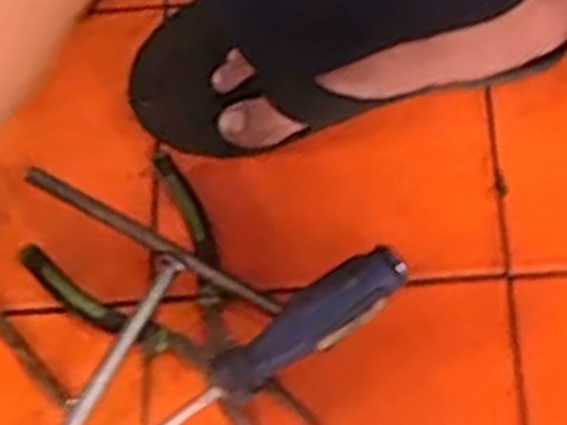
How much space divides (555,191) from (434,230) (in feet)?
0.246

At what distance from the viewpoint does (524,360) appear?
55.6 centimetres

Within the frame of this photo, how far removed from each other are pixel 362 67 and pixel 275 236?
0.110 meters

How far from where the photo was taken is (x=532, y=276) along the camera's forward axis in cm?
57.3

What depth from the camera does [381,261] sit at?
1.744ft

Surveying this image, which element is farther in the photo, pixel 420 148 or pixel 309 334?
pixel 420 148

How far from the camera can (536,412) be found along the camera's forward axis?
54.4cm

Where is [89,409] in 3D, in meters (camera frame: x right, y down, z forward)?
(-0.098, 0.100, 0.559)

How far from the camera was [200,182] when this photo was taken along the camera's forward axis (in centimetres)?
61.4

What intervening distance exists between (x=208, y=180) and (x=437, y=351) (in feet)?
0.545

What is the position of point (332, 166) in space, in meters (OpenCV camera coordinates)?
(0.030, -0.028, 0.620)

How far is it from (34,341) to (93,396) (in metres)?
0.058

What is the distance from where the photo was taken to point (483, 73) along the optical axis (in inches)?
23.47

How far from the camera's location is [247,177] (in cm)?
61.8

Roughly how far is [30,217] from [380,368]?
0.222 m

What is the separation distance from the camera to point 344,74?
22.46 inches

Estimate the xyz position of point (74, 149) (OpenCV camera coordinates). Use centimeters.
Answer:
(-12.3, -3.8, 64.0)

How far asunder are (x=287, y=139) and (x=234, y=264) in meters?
0.081

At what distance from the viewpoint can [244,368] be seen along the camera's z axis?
1.772 ft

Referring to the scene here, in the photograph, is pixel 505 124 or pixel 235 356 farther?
pixel 505 124

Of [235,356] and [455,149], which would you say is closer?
[235,356]
